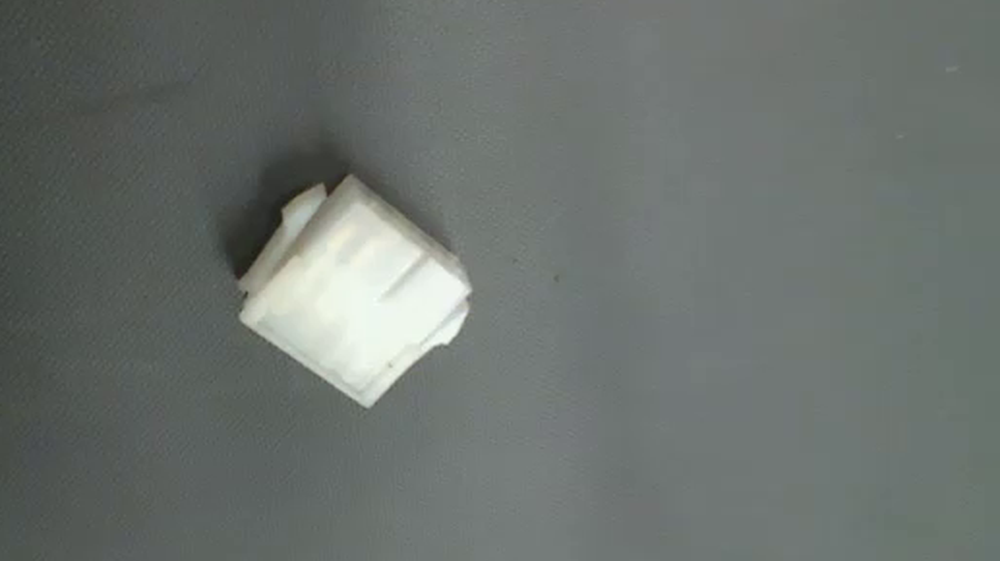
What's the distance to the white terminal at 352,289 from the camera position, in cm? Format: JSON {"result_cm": 16.7}
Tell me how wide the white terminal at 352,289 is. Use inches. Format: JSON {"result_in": 1.2}
